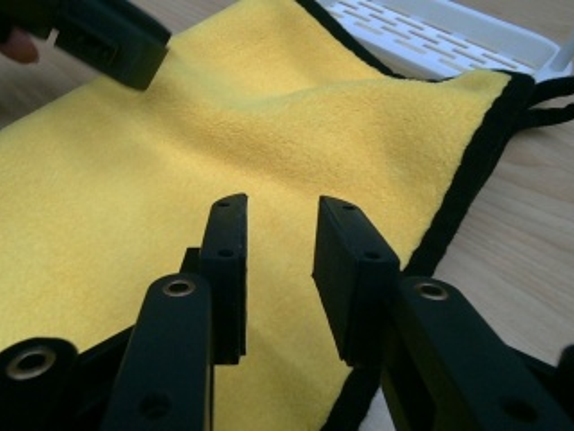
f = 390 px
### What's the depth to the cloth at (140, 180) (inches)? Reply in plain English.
Looking through the camera, the cloth at (140, 180) is about 6.7in away.

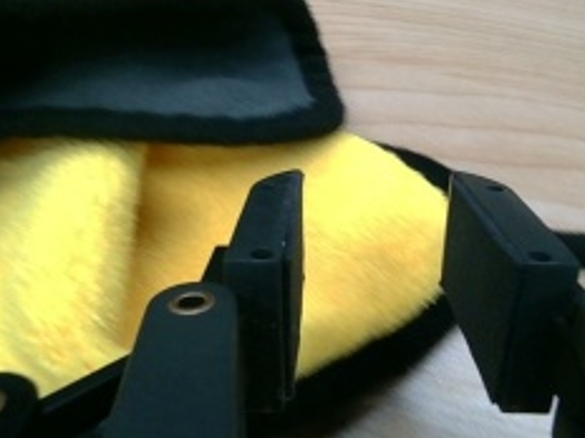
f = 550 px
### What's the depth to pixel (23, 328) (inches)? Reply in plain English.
Looking through the camera, pixel (23, 328) is about 4.5in away.

